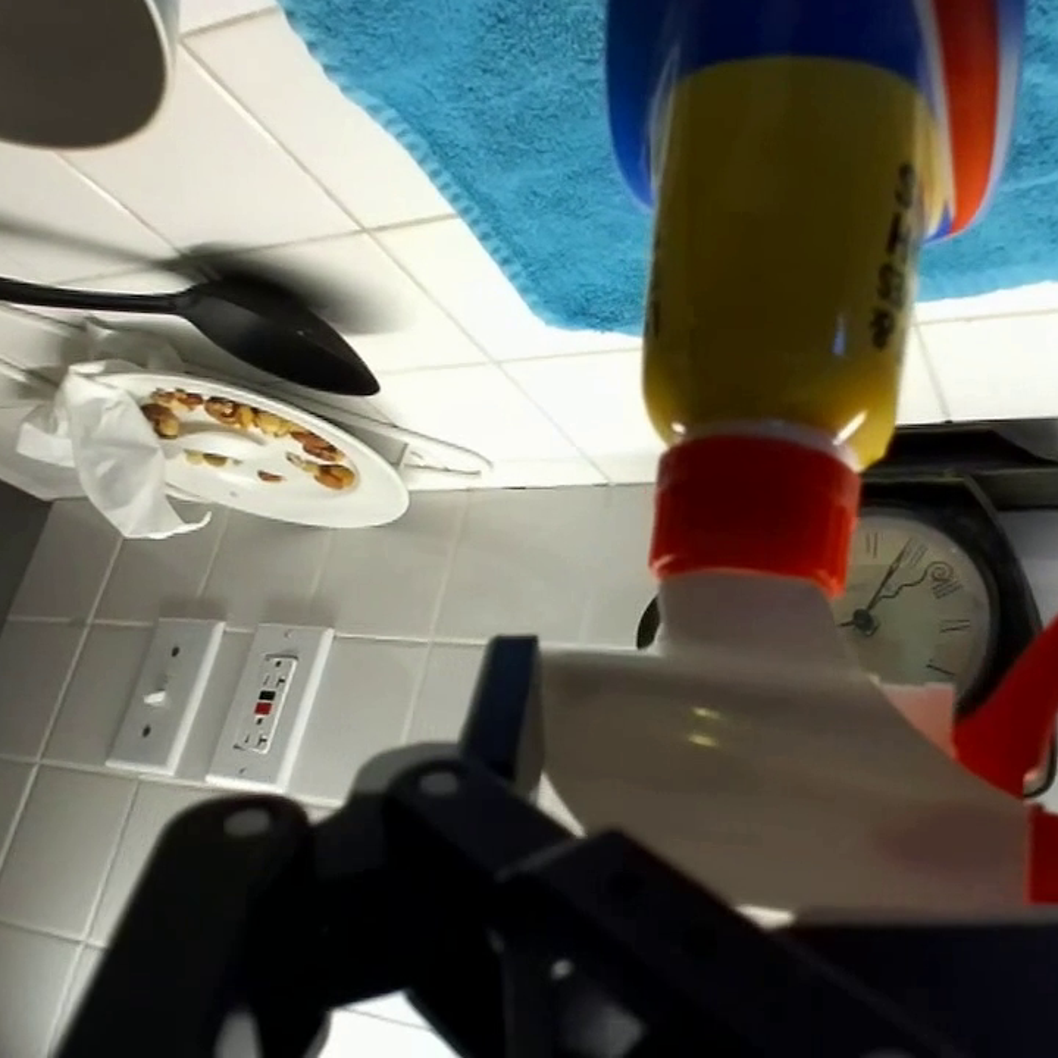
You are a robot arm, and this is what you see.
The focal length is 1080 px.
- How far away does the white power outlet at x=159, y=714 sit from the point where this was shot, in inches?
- 32.4 inches
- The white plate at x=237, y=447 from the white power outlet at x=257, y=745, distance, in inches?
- 8.4 inches
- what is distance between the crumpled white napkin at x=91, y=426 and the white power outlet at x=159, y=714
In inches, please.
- 10.0 inches
